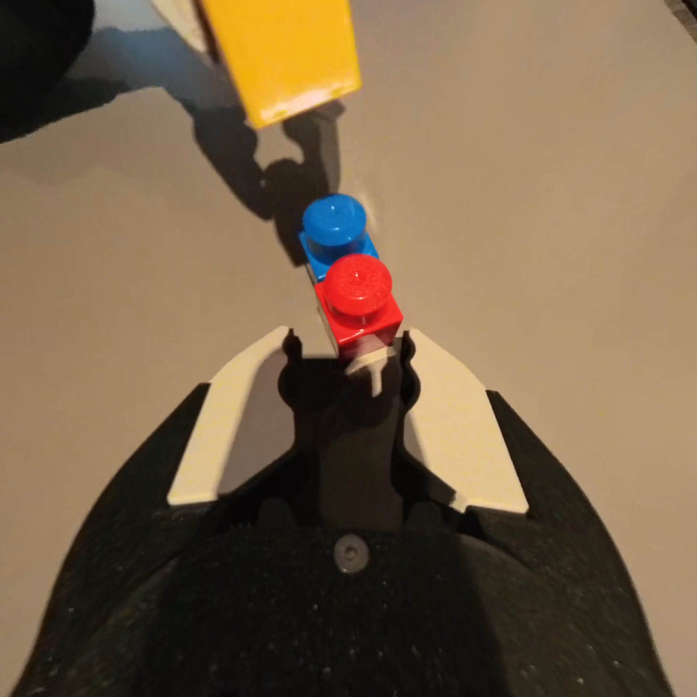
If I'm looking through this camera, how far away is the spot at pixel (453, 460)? 6.8 cm
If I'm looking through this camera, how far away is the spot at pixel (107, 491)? 6.1 cm
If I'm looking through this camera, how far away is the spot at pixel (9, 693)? 12.3 cm
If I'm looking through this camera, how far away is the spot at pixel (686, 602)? 12.6 cm
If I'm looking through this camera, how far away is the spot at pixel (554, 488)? 6.2 cm
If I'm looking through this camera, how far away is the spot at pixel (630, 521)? 13.6 cm
